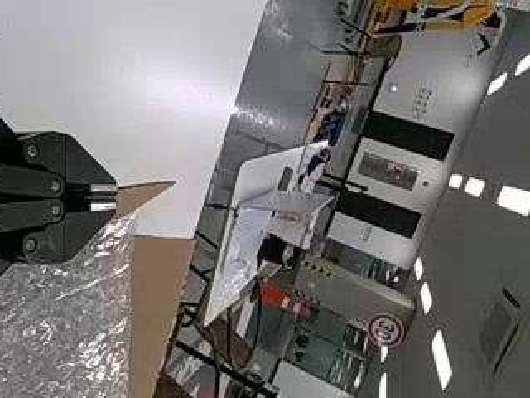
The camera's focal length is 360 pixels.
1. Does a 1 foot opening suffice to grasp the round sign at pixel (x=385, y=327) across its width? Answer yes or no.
No.
